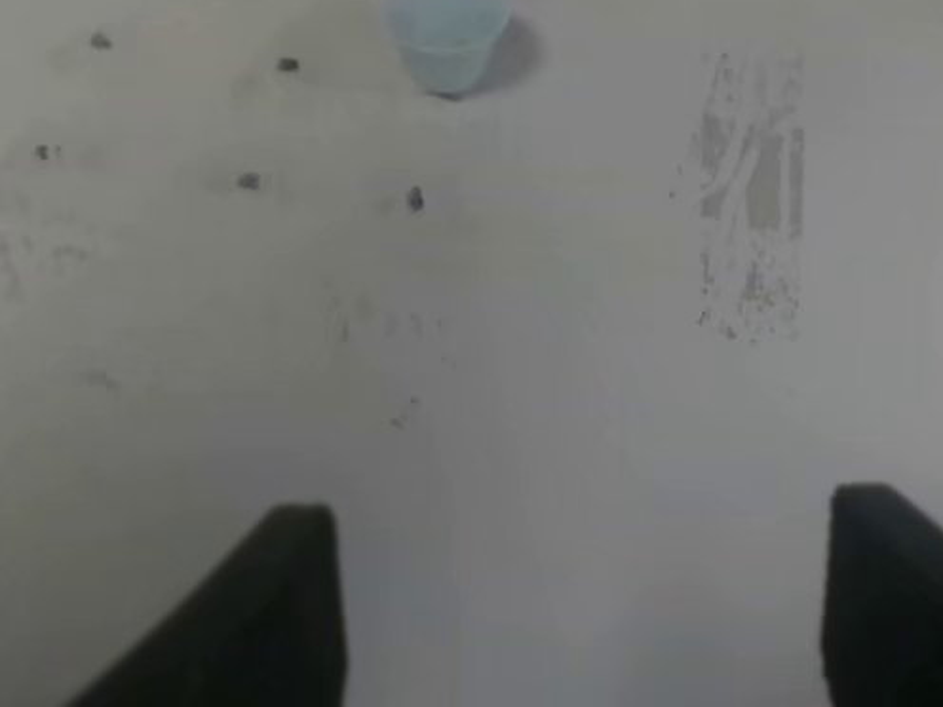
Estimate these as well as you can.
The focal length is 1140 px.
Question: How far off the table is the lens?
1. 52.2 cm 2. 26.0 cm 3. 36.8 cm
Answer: 3.

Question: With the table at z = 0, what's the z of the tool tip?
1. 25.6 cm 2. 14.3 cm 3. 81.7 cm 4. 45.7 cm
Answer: 1.

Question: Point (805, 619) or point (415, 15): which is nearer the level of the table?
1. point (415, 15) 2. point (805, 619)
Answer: 2.

